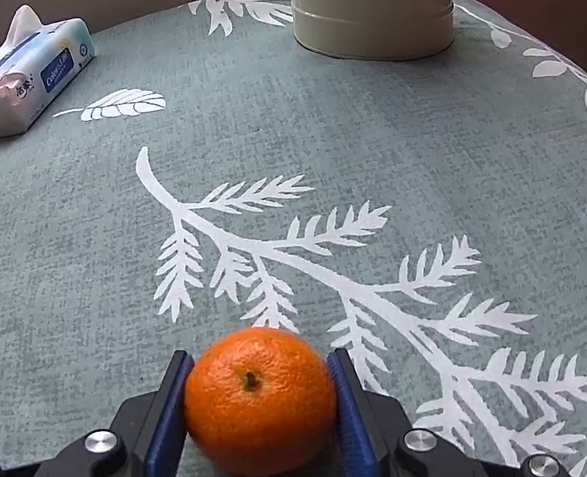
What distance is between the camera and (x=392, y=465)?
0.07 m

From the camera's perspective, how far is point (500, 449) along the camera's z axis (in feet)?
0.34

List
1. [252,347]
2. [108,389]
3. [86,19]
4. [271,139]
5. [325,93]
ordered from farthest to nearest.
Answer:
[86,19] → [325,93] → [271,139] → [108,389] → [252,347]

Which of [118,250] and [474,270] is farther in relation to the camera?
[118,250]

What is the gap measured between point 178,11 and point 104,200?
27.9 cm

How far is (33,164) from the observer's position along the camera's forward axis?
22.8 centimetres

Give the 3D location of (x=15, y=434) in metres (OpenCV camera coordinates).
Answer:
(-0.102, 0.073, 0.119)

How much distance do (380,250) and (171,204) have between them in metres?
0.09

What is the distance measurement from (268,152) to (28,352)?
14.2cm

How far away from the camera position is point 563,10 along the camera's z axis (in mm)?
543

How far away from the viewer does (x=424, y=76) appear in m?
0.24

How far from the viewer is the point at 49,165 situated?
223 millimetres

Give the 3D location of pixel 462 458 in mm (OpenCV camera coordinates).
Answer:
(34, 42, 69)

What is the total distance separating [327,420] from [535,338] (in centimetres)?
7.9

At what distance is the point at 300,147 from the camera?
0.20m

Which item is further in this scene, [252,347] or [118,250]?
[118,250]

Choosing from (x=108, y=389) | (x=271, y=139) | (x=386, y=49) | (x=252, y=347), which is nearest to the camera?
(x=252, y=347)

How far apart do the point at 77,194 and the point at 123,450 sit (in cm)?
16.8

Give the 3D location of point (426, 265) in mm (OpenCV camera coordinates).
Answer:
(48, 10, 149)

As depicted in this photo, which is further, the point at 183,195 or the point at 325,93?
the point at 325,93

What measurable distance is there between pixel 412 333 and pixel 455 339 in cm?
1.5

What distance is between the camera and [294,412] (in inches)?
3.57

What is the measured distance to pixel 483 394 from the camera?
4.49 inches
